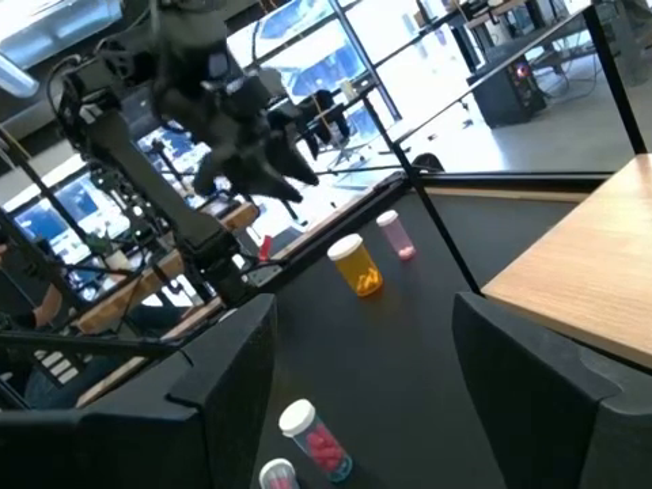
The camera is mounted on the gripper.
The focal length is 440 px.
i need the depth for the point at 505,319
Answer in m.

0.09 m

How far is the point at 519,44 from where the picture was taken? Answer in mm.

3396 mm

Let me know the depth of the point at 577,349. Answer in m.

0.07 m

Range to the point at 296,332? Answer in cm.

55 cm

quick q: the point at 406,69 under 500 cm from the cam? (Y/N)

Y

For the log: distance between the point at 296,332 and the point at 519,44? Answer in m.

3.64 m

